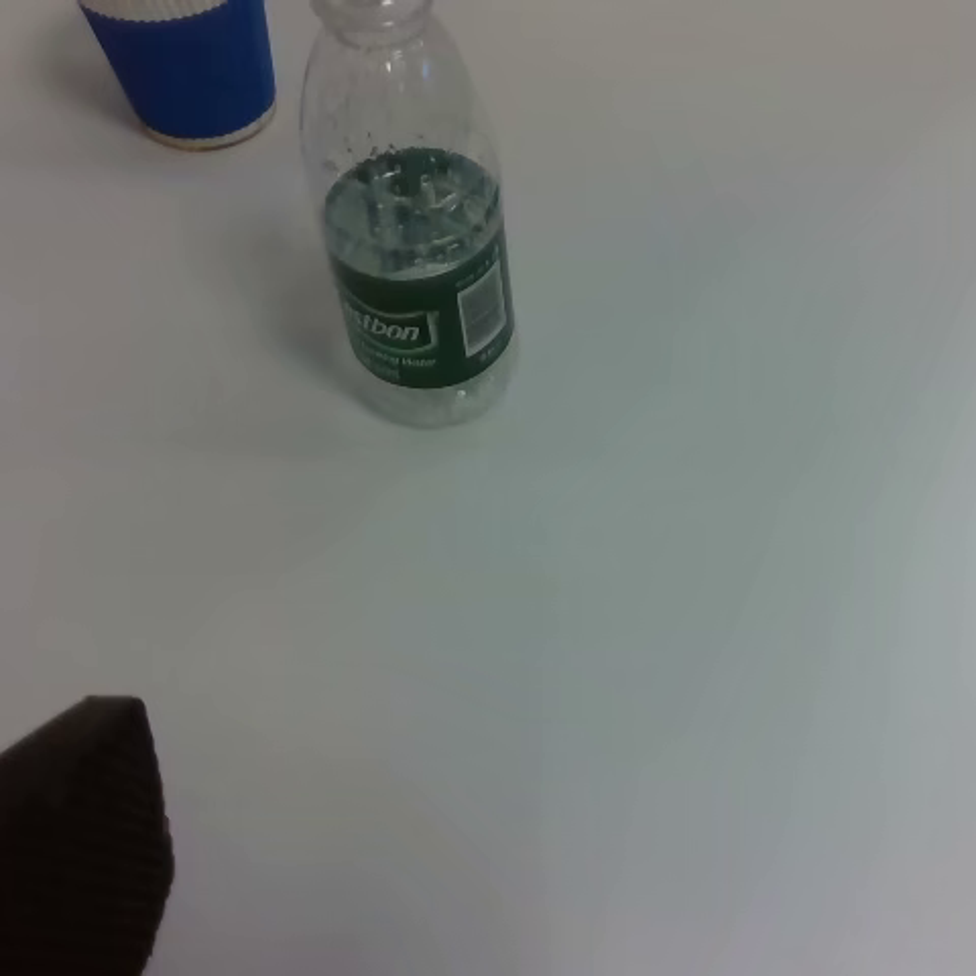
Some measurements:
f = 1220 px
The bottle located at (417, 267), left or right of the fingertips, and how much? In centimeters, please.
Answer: left 7.4 cm
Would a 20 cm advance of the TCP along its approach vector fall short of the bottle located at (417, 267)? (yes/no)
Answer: yes
